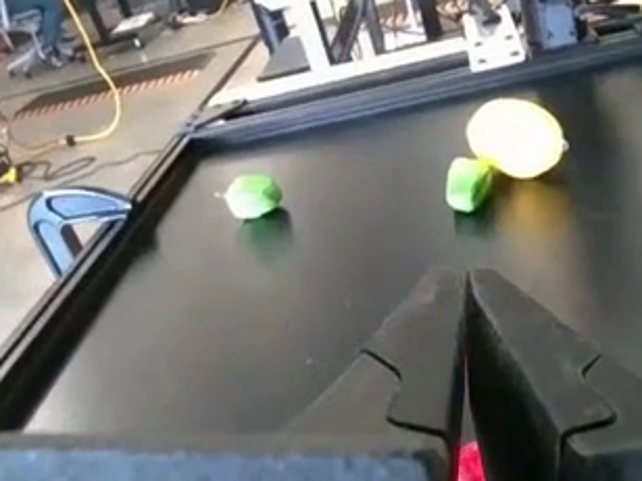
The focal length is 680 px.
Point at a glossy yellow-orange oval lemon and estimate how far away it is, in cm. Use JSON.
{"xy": [515, 136], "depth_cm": 43.8}
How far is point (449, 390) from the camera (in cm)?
6.6
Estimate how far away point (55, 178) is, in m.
3.251
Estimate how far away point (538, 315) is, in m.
0.086
